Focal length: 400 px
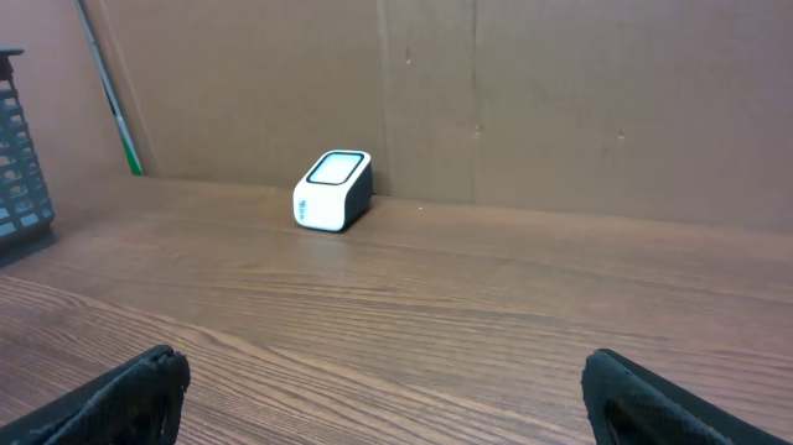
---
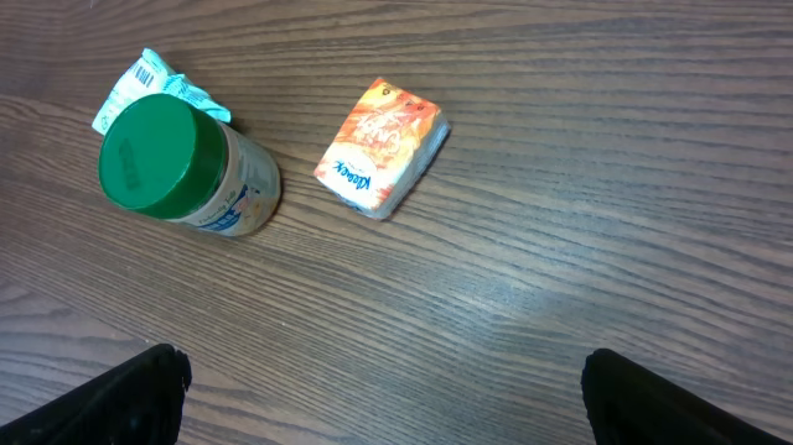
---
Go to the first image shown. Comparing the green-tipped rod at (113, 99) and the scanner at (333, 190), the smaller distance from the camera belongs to the scanner.
